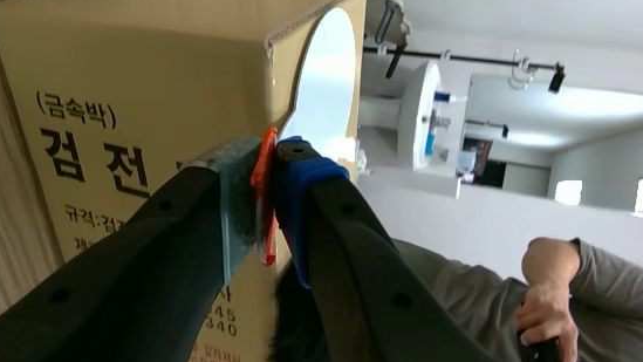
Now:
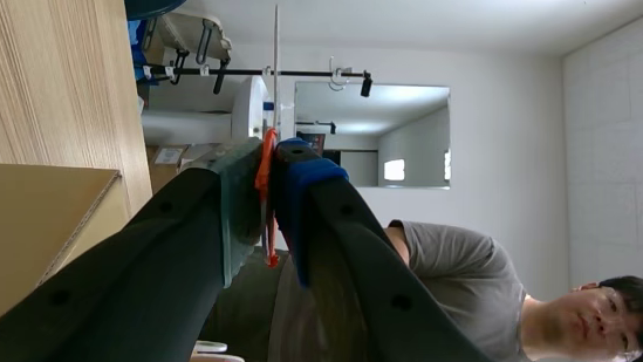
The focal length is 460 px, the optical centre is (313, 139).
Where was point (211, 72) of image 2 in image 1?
[388, 51]
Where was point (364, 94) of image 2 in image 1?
[554, 89]
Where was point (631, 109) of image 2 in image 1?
out of view
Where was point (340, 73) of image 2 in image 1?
[527, 63]
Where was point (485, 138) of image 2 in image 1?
out of view
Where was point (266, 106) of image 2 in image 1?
[437, 96]
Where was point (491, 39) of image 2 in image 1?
out of view
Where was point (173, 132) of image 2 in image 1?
hidden
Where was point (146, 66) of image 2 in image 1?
hidden
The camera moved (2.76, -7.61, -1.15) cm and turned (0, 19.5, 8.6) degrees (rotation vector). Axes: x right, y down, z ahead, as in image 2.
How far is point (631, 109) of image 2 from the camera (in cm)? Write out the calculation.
Same point in image 1: out of view, so can't triangulate
Depth ≈ 203.2 cm
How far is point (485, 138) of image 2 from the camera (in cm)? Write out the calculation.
Same point in image 1: out of view, so can't triangulate
Depth ≈ 251.1 cm
